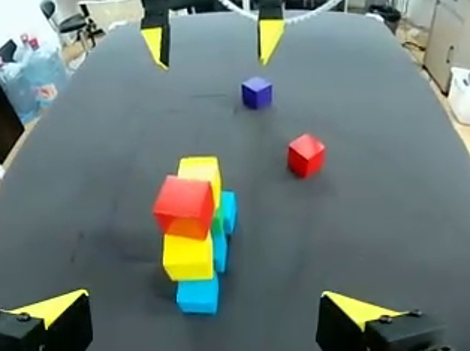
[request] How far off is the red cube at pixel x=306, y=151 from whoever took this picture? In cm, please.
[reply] About 32.8 cm from the camera.
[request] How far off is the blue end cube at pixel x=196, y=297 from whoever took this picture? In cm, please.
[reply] About 24.3 cm from the camera.
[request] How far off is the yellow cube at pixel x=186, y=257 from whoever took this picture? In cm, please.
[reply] About 20.3 cm from the camera.
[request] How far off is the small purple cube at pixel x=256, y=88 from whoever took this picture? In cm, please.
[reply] About 41.2 cm from the camera.
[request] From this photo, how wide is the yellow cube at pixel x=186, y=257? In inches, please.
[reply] Approximately 1.3 in.
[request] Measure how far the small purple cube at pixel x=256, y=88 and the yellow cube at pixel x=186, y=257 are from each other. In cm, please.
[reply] Roughly 28.6 cm in a straight line.
